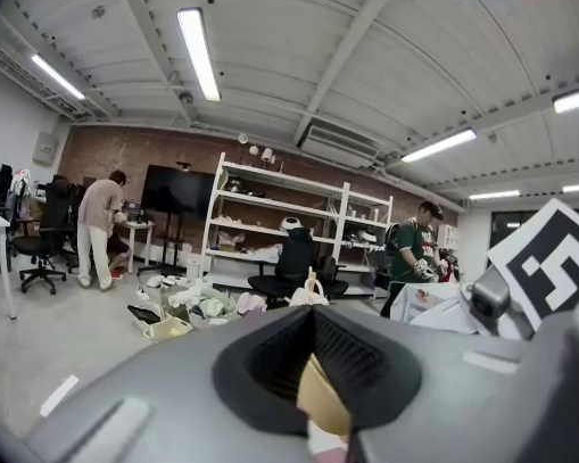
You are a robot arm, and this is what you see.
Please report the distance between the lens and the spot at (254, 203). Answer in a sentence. The spot at (254, 203) has a depth from the camera of 2.681 m.
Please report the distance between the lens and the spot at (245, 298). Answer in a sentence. The spot at (245, 298) has a depth from the camera of 1.717 m.
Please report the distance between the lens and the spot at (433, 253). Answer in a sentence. The spot at (433, 253) has a depth from the camera of 1.437 m.
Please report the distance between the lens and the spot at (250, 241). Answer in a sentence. The spot at (250, 241) has a depth from the camera of 2.882 m.
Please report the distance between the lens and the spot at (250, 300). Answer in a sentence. The spot at (250, 300) has a depth from the camera of 1.701 m.
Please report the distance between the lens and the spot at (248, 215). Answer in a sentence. The spot at (248, 215) has a depth from the camera of 2.909 m.
